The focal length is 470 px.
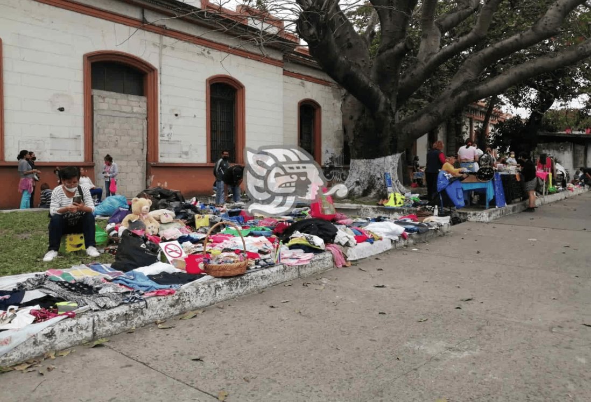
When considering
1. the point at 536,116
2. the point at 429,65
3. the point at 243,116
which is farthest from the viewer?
the point at 536,116

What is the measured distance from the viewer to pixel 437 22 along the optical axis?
42.9ft

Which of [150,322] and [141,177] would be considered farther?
[141,177]

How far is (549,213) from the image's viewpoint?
41.1ft

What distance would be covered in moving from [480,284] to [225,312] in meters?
2.92

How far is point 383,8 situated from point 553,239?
7.05m

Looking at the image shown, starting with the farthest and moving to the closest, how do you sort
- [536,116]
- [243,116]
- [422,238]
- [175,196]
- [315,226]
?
[536,116] → [243,116] → [175,196] → [422,238] → [315,226]

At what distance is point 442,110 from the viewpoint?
12883 mm

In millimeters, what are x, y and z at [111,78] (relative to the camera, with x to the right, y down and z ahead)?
(-5392, -3574, 13883)

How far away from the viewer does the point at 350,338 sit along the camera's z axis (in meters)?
3.76

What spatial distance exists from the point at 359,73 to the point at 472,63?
12.4ft

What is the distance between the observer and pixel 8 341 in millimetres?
3229

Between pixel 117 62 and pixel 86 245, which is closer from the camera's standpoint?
pixel 86 245

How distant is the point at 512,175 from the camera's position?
43.2ft

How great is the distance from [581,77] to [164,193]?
18.6 meters

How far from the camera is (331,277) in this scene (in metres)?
5.82

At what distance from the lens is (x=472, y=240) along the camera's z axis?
8.37 metres

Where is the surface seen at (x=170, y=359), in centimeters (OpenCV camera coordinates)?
(-88, 112, 335)

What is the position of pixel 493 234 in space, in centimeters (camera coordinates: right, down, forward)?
(375, 63, 900)

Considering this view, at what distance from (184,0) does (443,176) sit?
9801 mm

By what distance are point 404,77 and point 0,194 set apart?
34.9 ft

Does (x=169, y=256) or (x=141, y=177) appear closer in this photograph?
(x=169, y=256)

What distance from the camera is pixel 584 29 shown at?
45.8 feet
